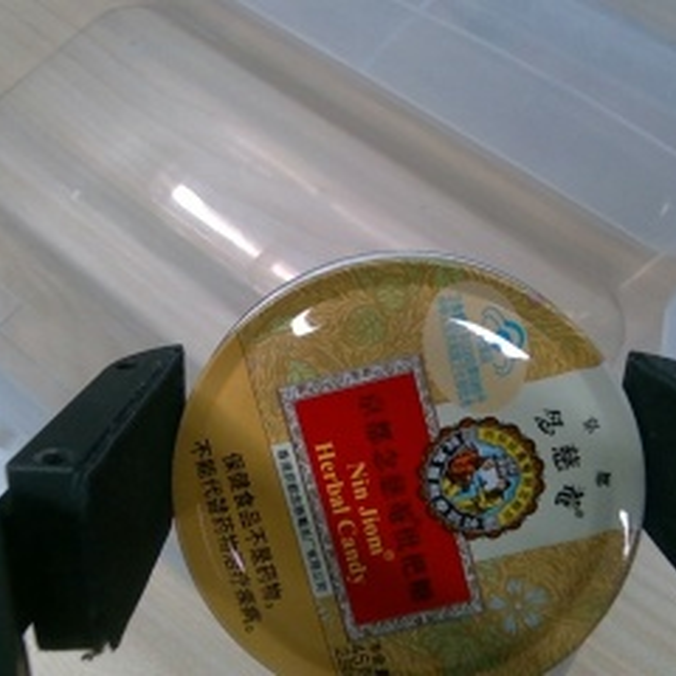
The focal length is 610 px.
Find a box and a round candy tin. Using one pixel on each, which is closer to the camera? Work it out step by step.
Box: pixel (66, 170), depth ≈ 28.6 cm
Round candy tin: pixel (409, 457), depth ≈ 7.5 cm
Compare the depths: 7.5 < 28.6
Closer: round candy tin
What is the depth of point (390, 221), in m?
0.277
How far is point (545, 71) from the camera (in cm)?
30.7
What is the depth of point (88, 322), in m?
0.258
